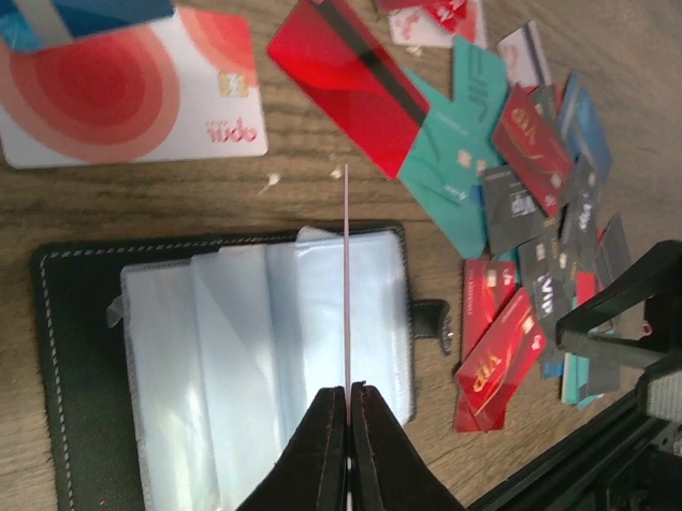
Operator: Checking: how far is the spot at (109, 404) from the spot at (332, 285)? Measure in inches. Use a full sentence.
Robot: A string stretched from the spot at (109, 404) to the spot at (332, 285) would measure 3.5 in.
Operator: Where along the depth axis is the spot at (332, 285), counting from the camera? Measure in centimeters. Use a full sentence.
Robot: The depth of the spot at (332, 285) is 17.6 cm.
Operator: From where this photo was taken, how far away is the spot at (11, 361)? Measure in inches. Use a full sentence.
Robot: The camera is separated from the spot at (11, 361) by 4.8 in.
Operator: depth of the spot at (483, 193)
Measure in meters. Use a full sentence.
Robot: The spot at (483, 193) is at a depth of 0.260 m.
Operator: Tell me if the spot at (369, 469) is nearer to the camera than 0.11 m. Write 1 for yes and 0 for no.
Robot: 1
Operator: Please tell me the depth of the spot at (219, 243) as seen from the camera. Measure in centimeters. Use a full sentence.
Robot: In camera coordinates, the spot at (219, 243) has a depth of 15.8 cm.
